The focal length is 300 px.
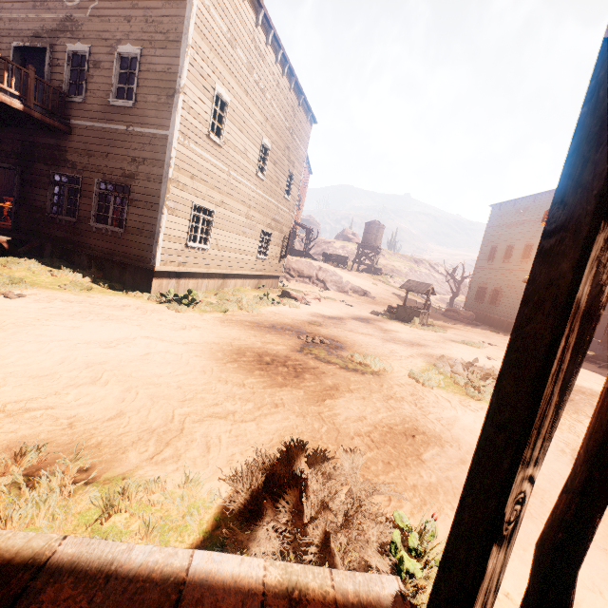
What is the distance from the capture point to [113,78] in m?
9.44

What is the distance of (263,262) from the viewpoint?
1762 centimetres

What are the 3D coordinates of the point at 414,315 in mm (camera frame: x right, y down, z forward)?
(6195, 665, 17016)

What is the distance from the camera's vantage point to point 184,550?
1.10 meters

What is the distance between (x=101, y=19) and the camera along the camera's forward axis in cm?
945

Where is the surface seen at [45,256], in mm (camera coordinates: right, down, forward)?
(-8795, -1630, 10328)

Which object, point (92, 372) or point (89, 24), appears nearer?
point (92, 372)

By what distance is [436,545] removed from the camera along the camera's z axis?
7.17 feet

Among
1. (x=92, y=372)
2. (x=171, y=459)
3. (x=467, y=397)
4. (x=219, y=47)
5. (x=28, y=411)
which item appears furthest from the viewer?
(x=219, y=47)

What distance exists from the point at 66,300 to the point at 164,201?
3.92 metres

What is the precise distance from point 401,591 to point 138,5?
13.8 meters

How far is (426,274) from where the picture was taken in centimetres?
5234

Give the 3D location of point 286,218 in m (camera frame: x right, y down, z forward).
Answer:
(-1.12, -5.48, 19.39)

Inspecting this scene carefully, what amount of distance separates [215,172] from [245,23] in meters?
5.41

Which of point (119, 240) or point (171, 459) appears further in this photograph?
point (119, 240)

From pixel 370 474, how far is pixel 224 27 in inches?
524

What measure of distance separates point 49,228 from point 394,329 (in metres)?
13.9

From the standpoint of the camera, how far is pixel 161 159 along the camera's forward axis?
364 inches

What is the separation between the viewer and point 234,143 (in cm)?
1209

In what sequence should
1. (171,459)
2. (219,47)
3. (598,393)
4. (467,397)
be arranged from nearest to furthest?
(171,459) < (467,397) < (598,393) < (219,47)

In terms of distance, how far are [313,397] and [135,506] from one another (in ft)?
9.89

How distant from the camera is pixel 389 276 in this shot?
4344 centimetres

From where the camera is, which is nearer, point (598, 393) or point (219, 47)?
point (598, 393)
